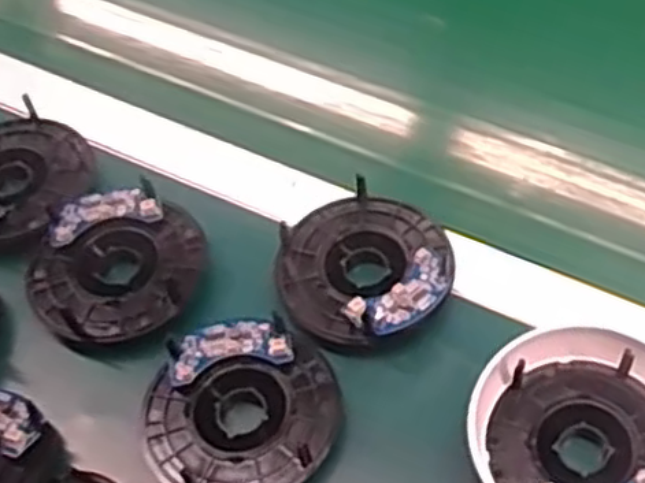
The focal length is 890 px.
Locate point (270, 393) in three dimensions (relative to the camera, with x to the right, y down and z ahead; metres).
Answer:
(-0.027, 0.082, 0.480)

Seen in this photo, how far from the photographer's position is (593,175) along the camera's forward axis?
0.566m

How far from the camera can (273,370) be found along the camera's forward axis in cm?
48.6

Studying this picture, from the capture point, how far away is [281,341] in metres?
0.488

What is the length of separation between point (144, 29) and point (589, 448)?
45.6 cm

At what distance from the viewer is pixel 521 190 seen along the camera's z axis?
1.858 ft

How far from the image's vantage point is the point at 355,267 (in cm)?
53.3

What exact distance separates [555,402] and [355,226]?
0.529ft

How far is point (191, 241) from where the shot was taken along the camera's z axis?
0.545m

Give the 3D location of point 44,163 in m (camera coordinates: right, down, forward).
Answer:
(-0.178, -0.050, 0.599)

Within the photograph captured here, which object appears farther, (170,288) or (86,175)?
(86,175)

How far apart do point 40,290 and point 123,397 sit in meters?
0.082

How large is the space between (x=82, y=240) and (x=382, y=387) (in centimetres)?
20.3

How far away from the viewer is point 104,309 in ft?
1.710

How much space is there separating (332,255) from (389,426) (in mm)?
113

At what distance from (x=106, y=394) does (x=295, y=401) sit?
0.115 m

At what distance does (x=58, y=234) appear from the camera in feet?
1.791

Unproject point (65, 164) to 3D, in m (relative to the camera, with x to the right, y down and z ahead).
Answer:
(-0.165, -0.049, 0.598)

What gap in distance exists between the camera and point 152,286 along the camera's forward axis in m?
0.526
